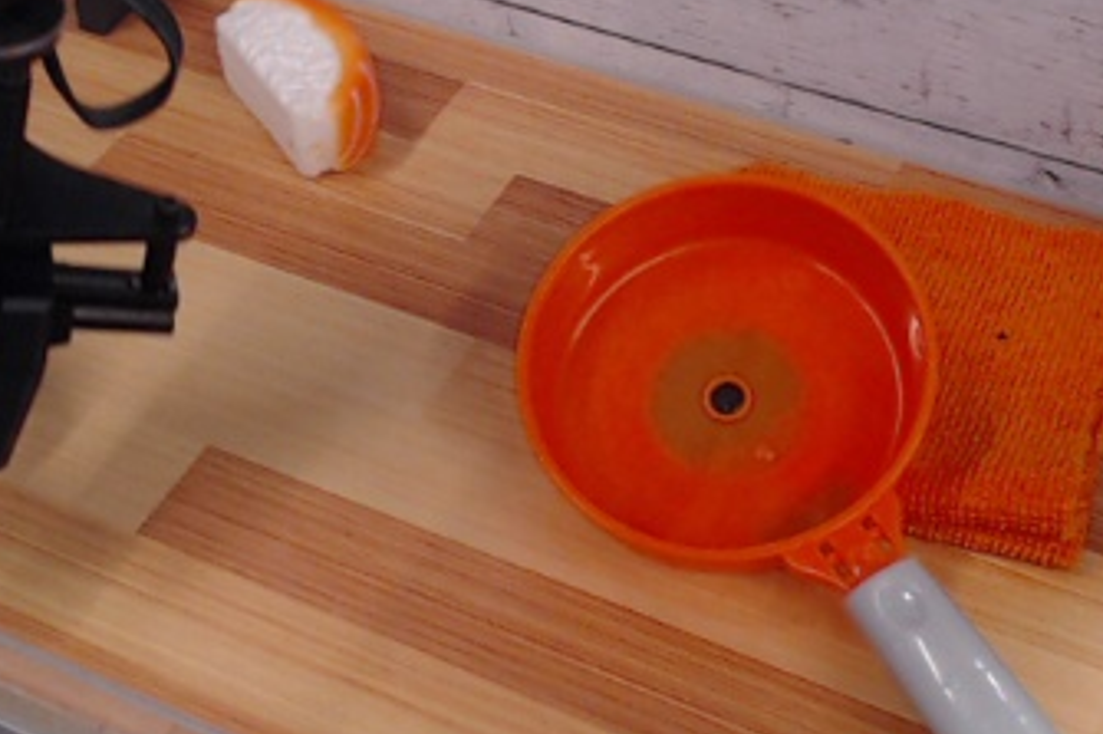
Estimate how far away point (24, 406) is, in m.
0.414
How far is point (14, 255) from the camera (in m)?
0.401
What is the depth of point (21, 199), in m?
0.397
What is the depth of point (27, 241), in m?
0.392
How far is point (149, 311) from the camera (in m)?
0.417
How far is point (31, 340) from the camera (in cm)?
40.3
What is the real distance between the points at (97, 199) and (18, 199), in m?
0.016
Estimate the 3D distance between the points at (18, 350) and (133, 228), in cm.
3.4
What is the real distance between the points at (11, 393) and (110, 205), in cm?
4.4
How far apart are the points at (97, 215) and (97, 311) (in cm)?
2.4
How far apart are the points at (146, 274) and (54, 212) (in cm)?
2.6
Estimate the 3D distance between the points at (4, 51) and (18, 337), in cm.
6.9
